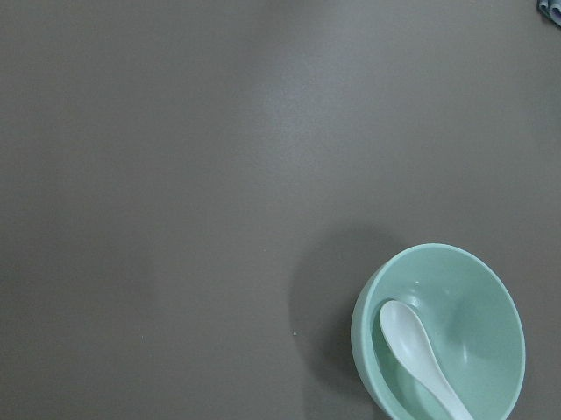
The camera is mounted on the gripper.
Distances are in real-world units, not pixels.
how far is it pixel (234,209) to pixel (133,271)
8.5 centimetres
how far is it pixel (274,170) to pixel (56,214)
16.1 centimetres
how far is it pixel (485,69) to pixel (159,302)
40.8 centimetres
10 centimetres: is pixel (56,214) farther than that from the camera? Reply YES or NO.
YES
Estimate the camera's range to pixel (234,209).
31.3 centimetres
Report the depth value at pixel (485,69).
44.2 centimetres
